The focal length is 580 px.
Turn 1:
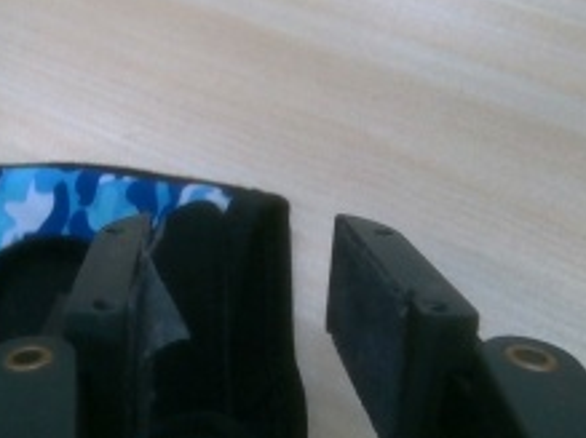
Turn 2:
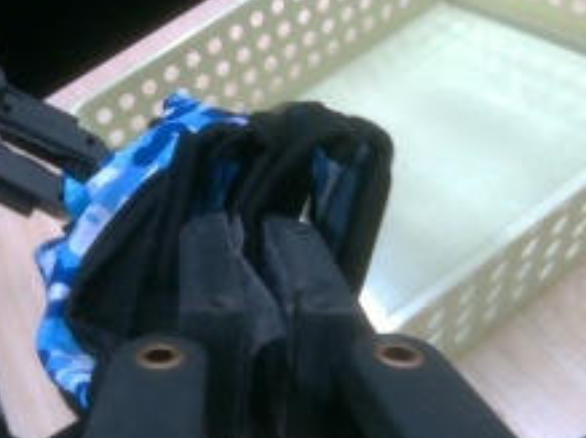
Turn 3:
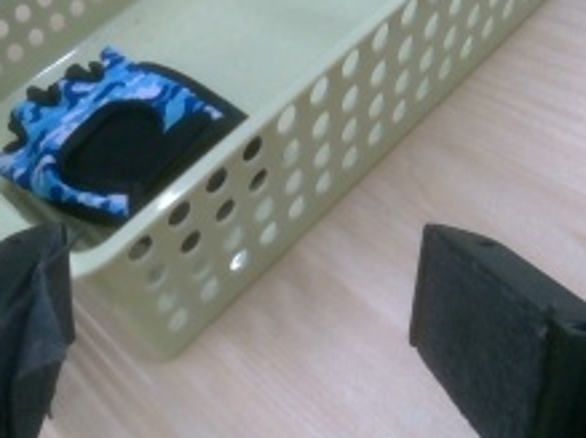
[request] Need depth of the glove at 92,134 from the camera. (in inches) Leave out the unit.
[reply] 9.9
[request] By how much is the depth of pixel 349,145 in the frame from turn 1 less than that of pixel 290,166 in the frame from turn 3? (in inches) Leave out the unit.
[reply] 1.4
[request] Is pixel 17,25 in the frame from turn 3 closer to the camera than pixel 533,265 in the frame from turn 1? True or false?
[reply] false
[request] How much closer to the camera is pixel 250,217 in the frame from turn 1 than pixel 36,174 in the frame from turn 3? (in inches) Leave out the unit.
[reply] 3.8
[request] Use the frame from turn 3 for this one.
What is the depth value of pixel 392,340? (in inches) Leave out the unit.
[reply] 8.3
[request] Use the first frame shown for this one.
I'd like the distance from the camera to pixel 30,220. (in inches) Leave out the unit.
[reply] 5.3
